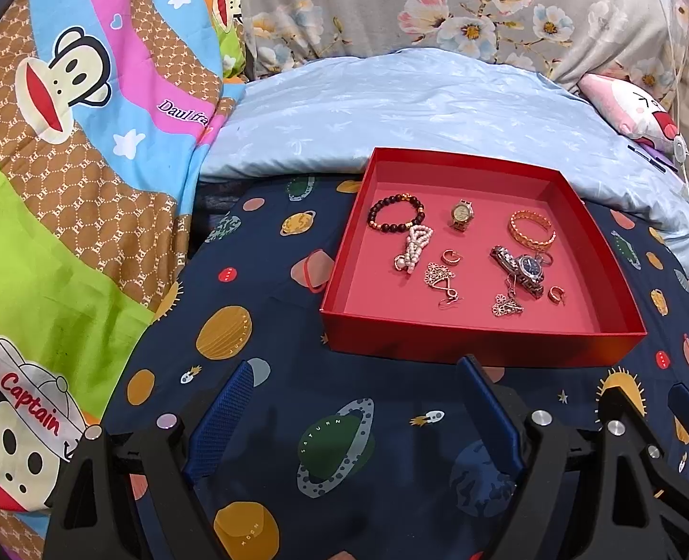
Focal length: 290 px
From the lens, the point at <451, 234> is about 28 cm away.
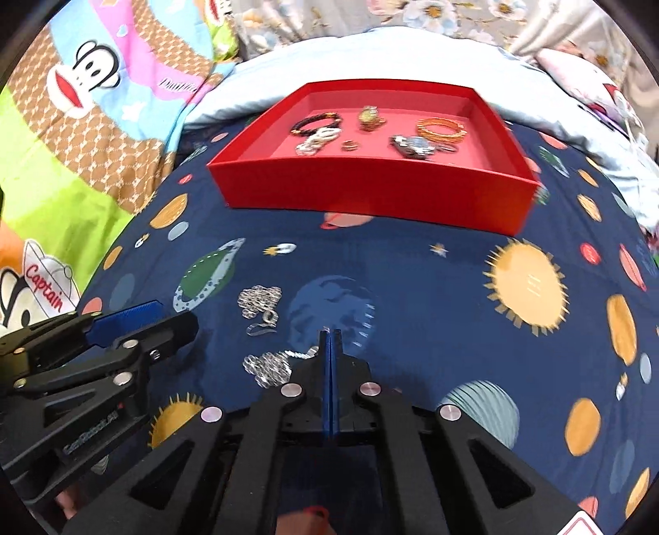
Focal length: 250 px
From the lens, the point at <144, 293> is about 18 cm away.
